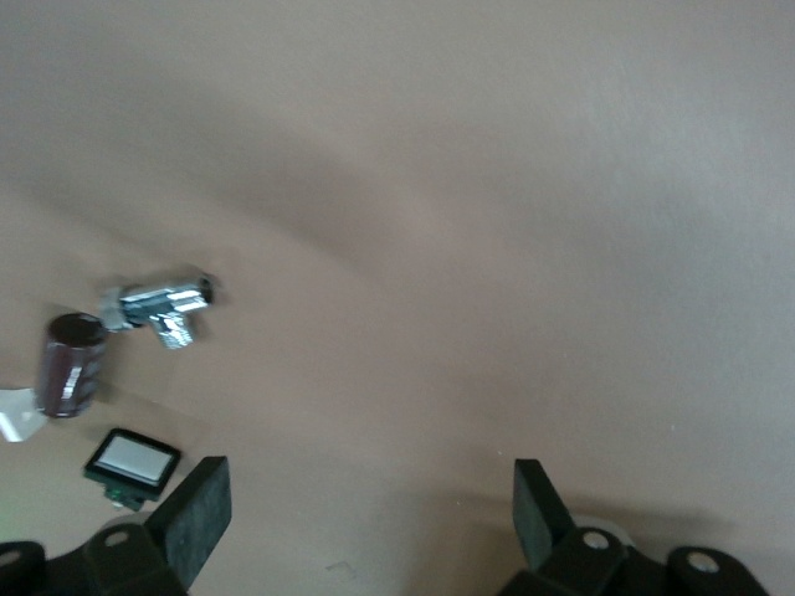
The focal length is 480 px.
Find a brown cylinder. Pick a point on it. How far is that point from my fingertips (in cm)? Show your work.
Where the fingertips would meet: at (371, 485), depth ≈ 16.4 cm
Brown cylinder: at (68, 363), depth ≈ 26.9 cm
Forward = object depth - fingertip depth = 26.9 - 16.4 = 10.5 cm
Right of the fingertips ≈ -17.7 cm
Down from the fingertips ≈ -2.8 cm
Total distance = sqrt(forward^2 + right^2 + down^2) = sqrt(10.5^2 + (-17.7)^2 + (-2.8)^2) = 20.8 cm
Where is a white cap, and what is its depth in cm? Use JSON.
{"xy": [18, 415], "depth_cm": 30.3}
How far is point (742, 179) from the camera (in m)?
0.236
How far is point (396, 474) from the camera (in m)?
0.341
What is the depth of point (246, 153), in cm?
23.7
